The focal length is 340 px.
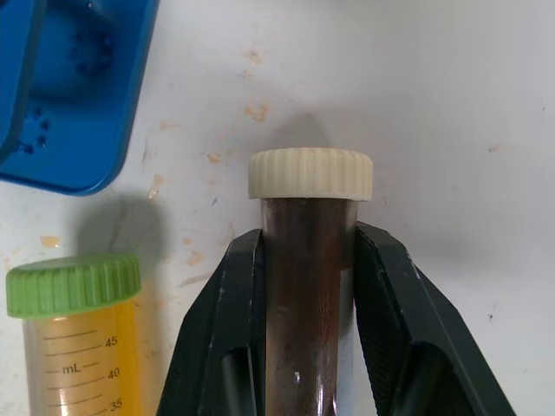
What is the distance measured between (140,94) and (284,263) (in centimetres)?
8.1

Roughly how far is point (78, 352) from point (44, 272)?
2.6 centimetres

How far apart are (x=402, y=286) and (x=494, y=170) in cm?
6.8

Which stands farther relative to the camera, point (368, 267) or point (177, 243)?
point (177, 243)

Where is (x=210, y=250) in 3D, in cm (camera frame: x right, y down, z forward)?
(-2.3, 1.5, 12.0)

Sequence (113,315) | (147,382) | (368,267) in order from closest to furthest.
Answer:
1. (368,267)
2. (113,315)
3. (147,382)

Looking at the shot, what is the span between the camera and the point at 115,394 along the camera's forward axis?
0.339 ft

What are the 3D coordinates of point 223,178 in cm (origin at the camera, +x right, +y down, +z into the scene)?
(-1.8, -1.0, 11.9)

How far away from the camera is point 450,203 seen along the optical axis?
111 mm

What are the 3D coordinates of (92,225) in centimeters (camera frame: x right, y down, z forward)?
(-6.7, 0.7, 12.3)

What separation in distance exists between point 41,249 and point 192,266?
0.058 metres

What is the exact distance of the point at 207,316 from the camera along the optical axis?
0.213ft

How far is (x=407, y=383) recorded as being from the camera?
2.50 inches

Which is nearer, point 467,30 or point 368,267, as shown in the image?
point 368,267

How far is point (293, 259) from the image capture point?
0.085 metres

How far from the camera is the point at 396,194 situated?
4.41 inches

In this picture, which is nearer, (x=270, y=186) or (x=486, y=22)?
(x=270, y=186)

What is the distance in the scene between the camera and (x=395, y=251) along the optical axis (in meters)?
0.078

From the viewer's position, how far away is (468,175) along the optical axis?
11.1cm

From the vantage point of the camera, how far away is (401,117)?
0.367 ft

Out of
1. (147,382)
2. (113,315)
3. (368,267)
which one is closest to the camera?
(368,267)

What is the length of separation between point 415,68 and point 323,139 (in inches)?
1.48

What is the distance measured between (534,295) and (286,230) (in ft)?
0.289
